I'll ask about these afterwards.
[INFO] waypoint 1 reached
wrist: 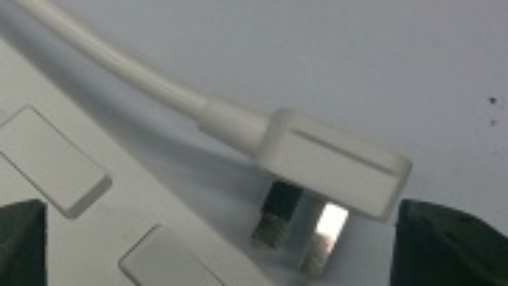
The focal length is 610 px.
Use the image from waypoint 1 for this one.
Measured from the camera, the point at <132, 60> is 6.4 inches away.
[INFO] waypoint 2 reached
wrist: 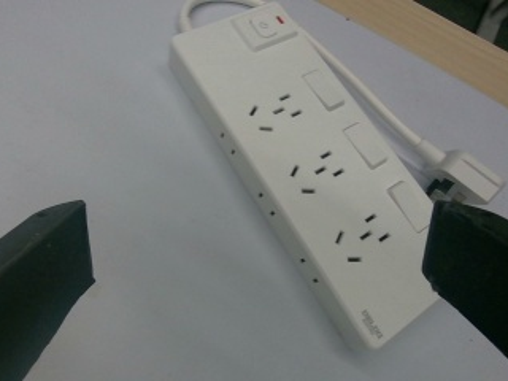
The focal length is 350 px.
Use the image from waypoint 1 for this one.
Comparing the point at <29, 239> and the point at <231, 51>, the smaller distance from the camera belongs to the point at <29, 239>.
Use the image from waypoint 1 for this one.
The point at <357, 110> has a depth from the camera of 7.8 inches.
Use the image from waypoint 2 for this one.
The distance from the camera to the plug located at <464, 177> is 8.6 inches.
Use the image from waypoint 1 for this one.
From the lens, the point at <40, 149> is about 5.5 inches away.
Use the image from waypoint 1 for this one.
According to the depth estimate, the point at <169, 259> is 5.4 inches from the camera.
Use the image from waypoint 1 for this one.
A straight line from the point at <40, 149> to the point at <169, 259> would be 1.6 inches long.
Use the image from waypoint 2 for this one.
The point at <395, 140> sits 9.9 inches from the camera.
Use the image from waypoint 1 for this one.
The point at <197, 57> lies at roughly 7.6 inches from the camera.
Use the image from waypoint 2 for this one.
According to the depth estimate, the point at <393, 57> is 11.1 inches from the camera.
